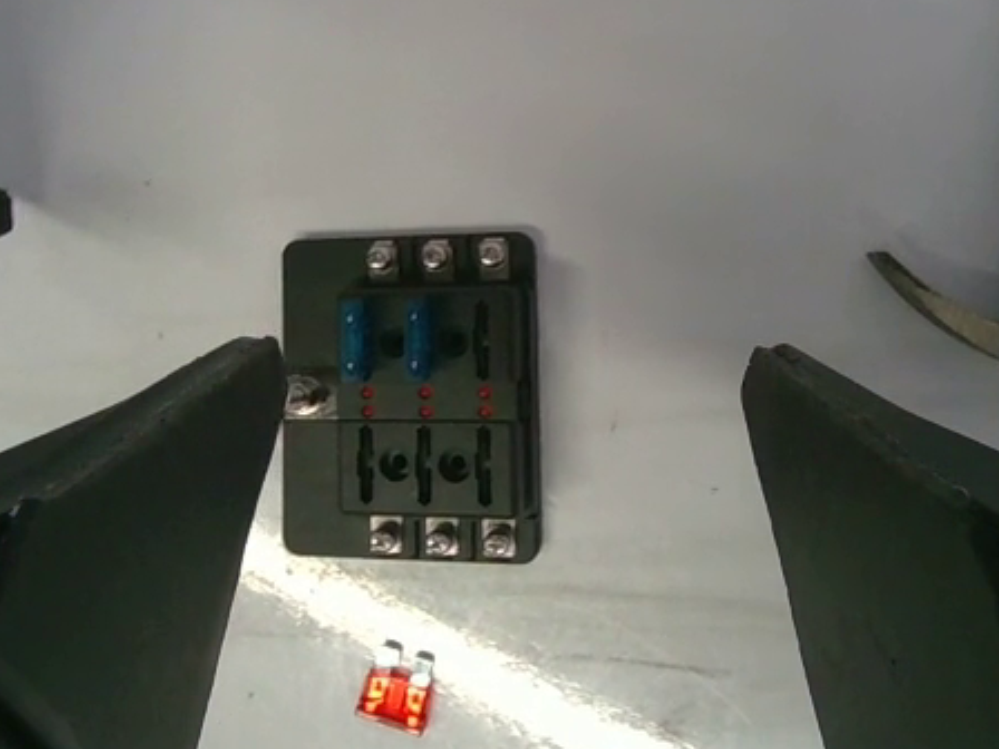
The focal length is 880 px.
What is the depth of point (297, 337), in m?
0.238
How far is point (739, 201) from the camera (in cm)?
22.1
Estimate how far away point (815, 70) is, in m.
0.219
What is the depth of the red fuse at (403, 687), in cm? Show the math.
Real span ≈ 1.7 cm
Opposite edges: (369, 676), (431, 696)
Span in pixels = √((431 − 369)² + (696 − 676)²) = 65 px
Distance = focal length × real span ÷ span in pixels = 880 × 1.7 ÷ 65 = 23.0 cm
